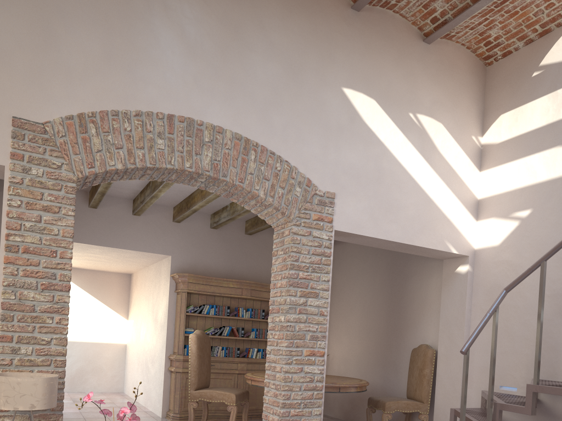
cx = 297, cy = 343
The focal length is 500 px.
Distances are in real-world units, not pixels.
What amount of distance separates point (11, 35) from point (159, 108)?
1031 millimetres

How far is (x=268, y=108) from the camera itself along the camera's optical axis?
4302 mm

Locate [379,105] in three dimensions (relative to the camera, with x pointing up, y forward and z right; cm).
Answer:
(233, 487, 80)

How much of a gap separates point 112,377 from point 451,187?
22.5 feet

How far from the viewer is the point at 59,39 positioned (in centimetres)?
351

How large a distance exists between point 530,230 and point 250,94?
300cm

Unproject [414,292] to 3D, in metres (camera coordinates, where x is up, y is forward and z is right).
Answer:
(0.66, 6.42, 1.50)

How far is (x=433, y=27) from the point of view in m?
4.97

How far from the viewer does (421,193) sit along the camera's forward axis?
517 centimetres

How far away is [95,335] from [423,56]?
701 cm

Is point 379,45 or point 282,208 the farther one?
point 379,45

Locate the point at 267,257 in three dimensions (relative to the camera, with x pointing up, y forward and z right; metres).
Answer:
(1.30, 7.53, -0.47)

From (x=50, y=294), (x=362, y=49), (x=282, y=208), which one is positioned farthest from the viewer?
(x=362, y=49)

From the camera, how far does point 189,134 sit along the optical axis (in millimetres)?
3960

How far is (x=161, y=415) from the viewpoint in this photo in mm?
6867

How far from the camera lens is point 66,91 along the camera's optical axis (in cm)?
354

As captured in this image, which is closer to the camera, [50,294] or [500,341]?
[50,294]

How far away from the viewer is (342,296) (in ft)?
25.8

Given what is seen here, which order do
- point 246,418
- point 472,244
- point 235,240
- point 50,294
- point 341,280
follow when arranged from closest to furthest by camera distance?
point 50,294 < point 472,244 < point 246,418 < point 235,240 < point 341,280

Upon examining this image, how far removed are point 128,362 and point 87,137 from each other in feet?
19.8

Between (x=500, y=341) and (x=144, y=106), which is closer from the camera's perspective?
(x=144, y=106)

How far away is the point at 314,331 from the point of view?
458cm

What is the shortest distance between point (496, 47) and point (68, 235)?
4.77 m
